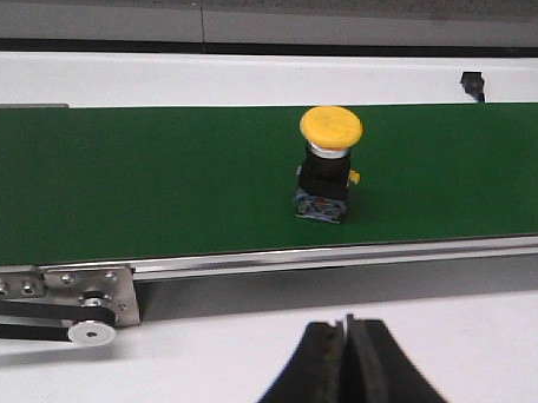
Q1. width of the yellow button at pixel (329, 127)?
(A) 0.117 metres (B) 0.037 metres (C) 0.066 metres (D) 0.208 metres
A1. (B) 0.037 metres

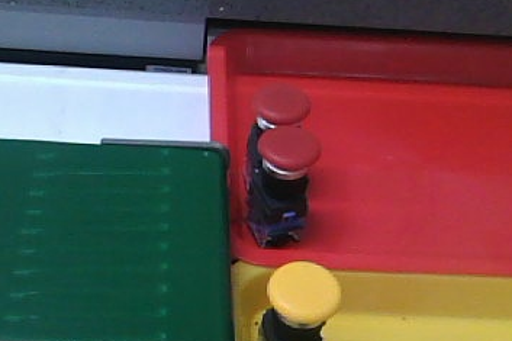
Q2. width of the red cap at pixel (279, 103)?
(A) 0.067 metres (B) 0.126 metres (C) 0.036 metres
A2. (C) 0.036 metres

